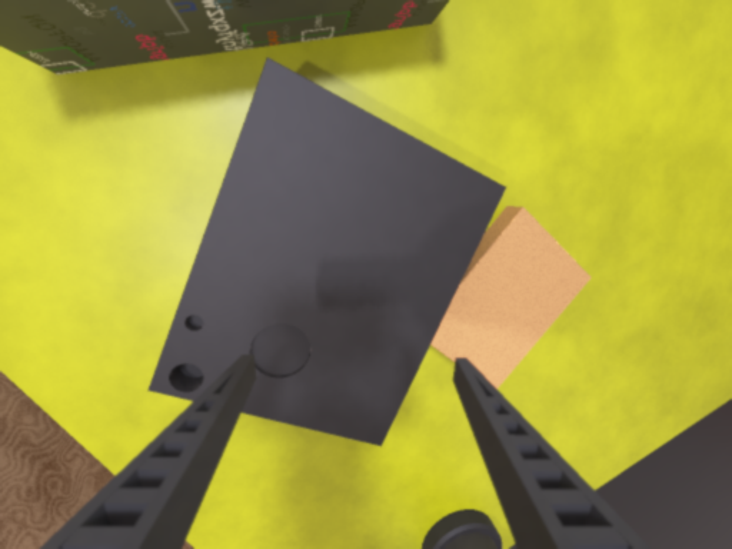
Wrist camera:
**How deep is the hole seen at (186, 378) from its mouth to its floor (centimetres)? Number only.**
1.8

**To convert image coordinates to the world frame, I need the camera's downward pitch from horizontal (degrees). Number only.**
72

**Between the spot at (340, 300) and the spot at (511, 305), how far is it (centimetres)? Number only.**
16.4

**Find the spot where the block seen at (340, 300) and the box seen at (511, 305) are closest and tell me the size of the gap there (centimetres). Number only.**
1.0

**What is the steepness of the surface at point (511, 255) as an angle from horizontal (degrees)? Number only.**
0

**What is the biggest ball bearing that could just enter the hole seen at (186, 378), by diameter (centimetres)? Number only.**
2.0

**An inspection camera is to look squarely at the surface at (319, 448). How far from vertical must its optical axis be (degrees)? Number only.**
0

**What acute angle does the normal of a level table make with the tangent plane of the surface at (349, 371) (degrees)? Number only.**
90

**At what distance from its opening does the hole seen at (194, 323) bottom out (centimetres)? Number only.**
0.8

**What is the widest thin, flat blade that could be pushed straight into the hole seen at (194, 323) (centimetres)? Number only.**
1.1

